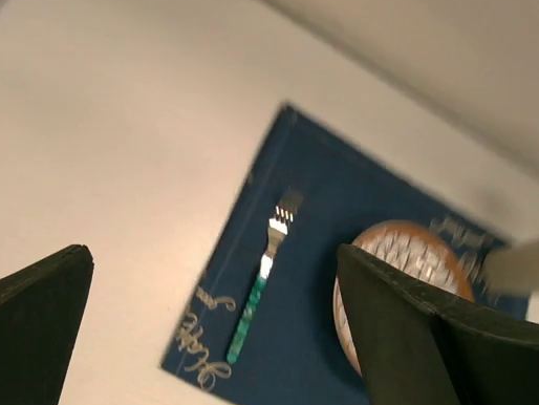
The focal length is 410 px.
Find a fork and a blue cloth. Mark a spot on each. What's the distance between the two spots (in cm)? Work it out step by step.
Fork: pixel (287, 205), depth ≈ 52.3 cm
Blue cloth: pixel (293, 376), depth ≈ 46.9 cm
Difference across the image ≈ 19.7 cm
Depth difference = 52.3 - 46.9 = 5.4 cm
Total distance = √(difference across the image² + depth difference²) = √(19.7² + 5.4²) = 20.4 cm
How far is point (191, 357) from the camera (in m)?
0.439
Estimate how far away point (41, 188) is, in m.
0.436
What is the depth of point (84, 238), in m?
0.437
